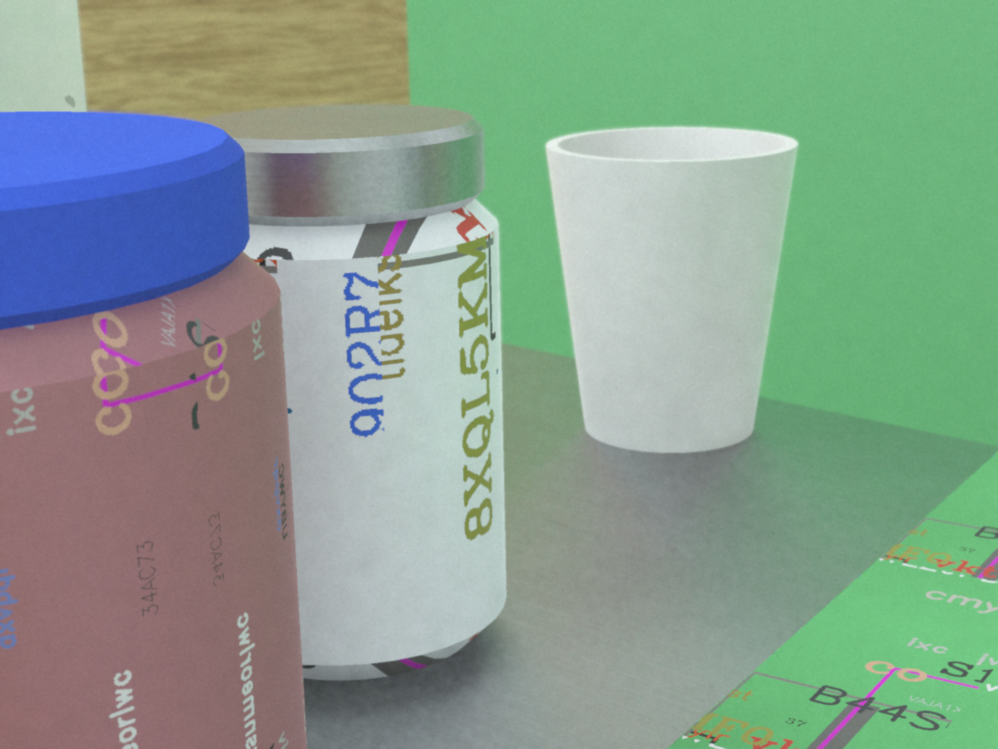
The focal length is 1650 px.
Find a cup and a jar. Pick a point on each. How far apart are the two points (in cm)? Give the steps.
Cup: at (670, 277), depth ≈ 41.7 cm
Jar: at (384, 374), depth ≈ 29.0 cm
Offset across the image ≈ 6.8 cm
Depth offset = 41.7 − 29.0 = 12.7 cm
Distance = √(offset across the image² + depth offset²) = √(6.8² + 12.7²) = 14.4 cm
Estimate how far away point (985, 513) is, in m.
0.346
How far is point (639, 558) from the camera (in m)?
0.366
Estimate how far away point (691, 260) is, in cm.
41.5
